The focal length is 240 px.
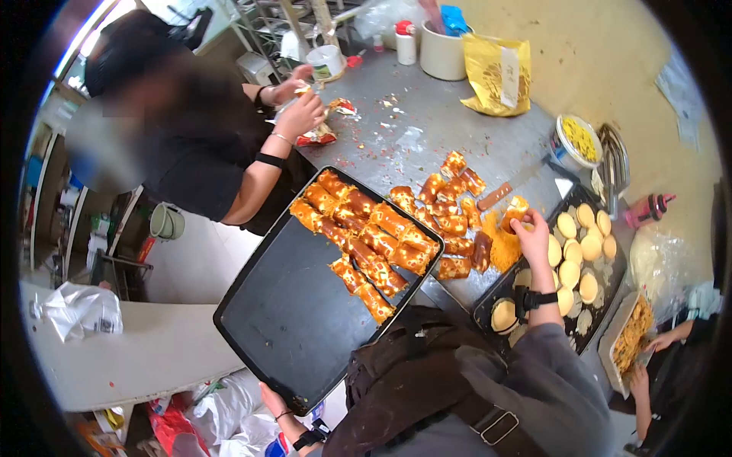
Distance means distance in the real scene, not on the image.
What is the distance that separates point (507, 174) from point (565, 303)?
1.362 ft

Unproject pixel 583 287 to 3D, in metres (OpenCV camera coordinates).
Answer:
(0.612, 0.151, 0.458)

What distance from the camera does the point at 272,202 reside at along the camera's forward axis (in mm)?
653

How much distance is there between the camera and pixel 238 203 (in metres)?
0.450

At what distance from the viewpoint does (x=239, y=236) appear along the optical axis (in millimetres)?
1667

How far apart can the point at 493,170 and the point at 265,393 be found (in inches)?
34.17

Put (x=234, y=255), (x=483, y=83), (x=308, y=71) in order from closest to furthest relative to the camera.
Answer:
1. (x=308, y=71)
2. (x=483, y=83)
3. (x=234, y=255)

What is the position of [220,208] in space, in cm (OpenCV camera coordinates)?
(-32.4, -5.8, 42.5)

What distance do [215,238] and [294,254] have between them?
4.749 feet

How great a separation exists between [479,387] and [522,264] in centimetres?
43.2

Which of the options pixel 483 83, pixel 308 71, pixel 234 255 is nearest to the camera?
pixel 308 71

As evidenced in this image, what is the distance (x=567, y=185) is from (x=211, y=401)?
156.4 cm

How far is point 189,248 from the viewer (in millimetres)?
1567

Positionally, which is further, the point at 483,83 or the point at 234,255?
the point at 234,255

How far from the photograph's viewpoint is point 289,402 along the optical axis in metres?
0.480

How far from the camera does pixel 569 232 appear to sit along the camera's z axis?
1.678ft

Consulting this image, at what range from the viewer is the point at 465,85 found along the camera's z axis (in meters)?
0.685

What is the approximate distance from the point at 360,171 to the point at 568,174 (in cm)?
70.1

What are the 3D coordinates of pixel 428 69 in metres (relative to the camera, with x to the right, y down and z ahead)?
(0.214, -0.634, 0.710)

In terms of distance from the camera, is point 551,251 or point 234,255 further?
point 234,255

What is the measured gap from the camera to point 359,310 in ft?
1.782

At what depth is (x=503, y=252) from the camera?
20.59 inches
